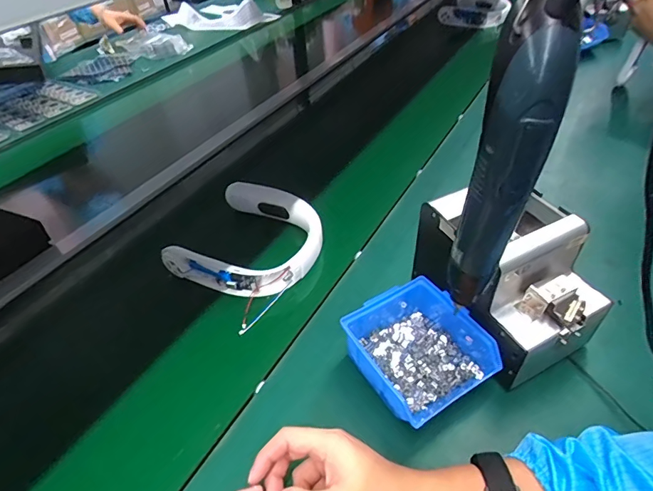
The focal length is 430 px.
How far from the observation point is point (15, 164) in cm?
100.6

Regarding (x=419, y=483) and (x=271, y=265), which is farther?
(x=271, y=265)

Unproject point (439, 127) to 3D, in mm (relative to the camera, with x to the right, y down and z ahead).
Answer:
(208, -216, 790)

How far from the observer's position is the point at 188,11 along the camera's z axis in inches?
66.20

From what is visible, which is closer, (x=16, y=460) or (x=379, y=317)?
(x=379, y=317)

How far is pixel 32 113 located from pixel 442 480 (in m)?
1.255

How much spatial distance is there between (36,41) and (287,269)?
1073 millimetres

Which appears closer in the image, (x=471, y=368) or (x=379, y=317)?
(x=471, y=368)

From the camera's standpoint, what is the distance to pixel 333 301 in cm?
56.4

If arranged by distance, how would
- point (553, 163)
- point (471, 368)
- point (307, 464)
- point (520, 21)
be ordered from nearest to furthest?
point (520, 21) < point (307, 464) < point (471, 368) < point (553, 163)

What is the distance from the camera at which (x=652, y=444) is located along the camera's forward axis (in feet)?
1.128

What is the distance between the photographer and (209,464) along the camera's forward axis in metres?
0.437

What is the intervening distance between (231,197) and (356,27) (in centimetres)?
228.0

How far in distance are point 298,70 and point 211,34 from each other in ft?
1.759

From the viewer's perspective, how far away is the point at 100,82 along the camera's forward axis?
4.056 ft

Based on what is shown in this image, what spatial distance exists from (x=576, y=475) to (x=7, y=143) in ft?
3.998

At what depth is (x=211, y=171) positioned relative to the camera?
1611mm

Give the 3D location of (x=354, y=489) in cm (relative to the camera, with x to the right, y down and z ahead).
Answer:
(2.2, 19.1, 33.5)

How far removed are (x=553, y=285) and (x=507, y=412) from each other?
14.5 cm

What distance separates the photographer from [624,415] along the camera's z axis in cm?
43.8

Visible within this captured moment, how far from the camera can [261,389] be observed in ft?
1.603

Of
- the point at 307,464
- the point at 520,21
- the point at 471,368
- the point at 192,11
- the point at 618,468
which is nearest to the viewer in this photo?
the point at 520,21

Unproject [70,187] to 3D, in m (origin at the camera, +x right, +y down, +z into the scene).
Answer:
(-1.065, -0.242, 1.808)
